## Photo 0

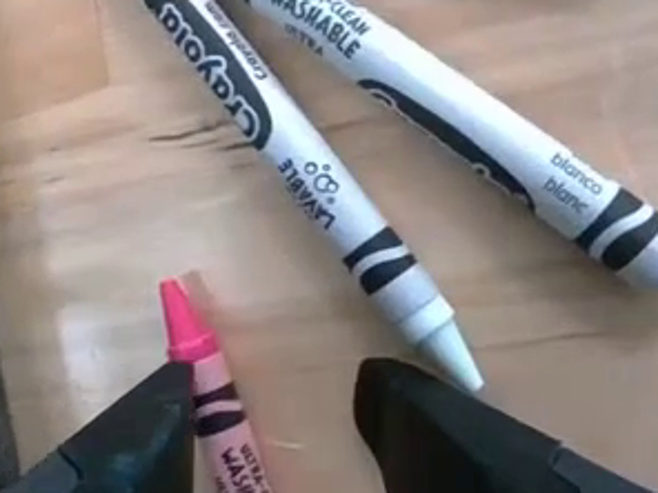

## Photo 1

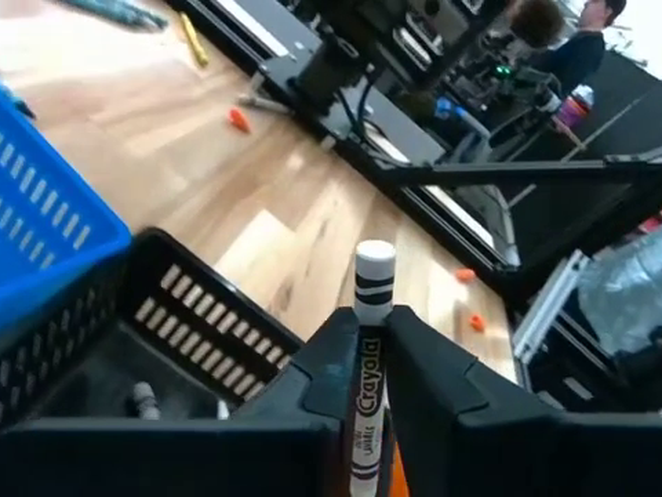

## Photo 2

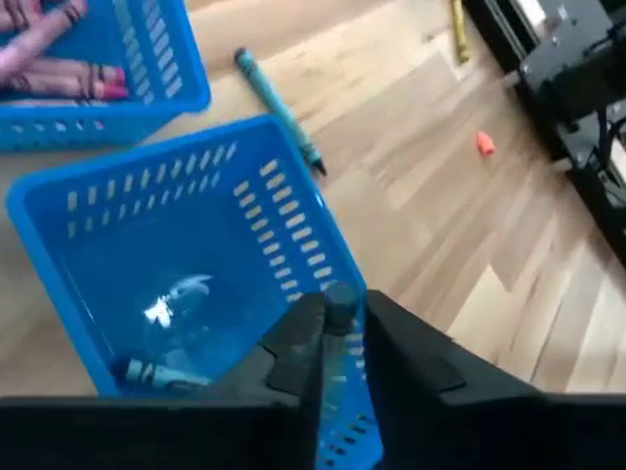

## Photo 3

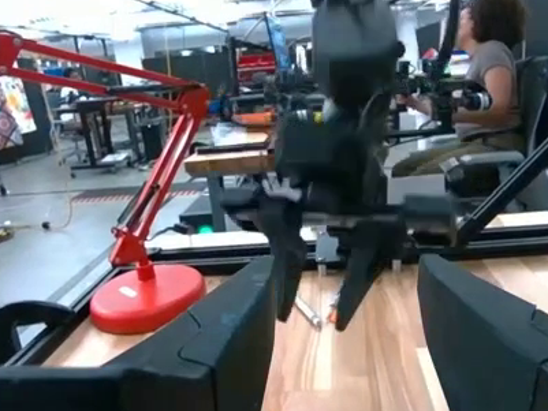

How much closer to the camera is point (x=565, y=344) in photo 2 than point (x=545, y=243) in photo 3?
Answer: 225 millimetres
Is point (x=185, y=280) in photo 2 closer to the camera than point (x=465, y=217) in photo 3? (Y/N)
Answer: Y
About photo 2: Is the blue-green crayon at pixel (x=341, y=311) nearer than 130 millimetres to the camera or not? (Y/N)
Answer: Y
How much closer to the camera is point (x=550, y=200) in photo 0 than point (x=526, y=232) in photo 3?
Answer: 548 millimetres
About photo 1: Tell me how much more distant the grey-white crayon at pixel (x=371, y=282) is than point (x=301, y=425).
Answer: 64 millimetres
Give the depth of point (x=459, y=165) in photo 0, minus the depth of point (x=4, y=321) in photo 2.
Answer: -60 millimetres
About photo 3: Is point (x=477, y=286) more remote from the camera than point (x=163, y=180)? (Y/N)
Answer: N
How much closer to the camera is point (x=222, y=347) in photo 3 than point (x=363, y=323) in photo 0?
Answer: 44 millimetres
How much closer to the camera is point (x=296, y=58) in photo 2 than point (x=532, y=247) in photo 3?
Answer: 321 millimetres
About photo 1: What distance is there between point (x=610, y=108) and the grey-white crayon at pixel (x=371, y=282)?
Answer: 4210 millimetres
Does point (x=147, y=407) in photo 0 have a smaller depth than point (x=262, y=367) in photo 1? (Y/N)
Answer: Y
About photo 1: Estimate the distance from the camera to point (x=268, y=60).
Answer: 562 millimetres
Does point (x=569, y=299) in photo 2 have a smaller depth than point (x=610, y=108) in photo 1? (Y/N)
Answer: Y
